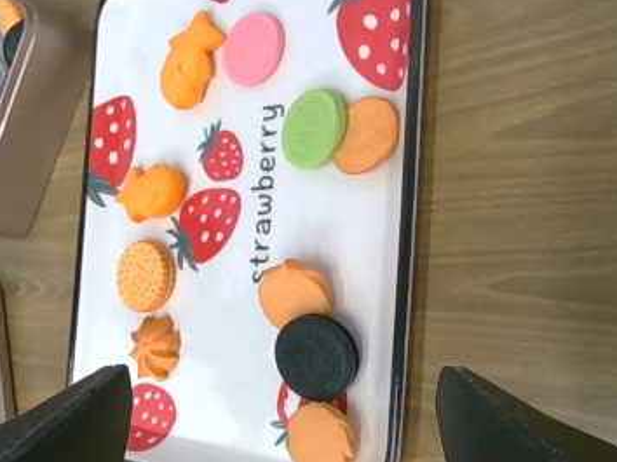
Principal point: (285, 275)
Query: Where does the round orange biscuit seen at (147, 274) lie, in centimetres, relative to the point between the gripper's closed fingertips? Use camera axes x right, y up, z backward.
Result: -8.9, 1.7, -30.0
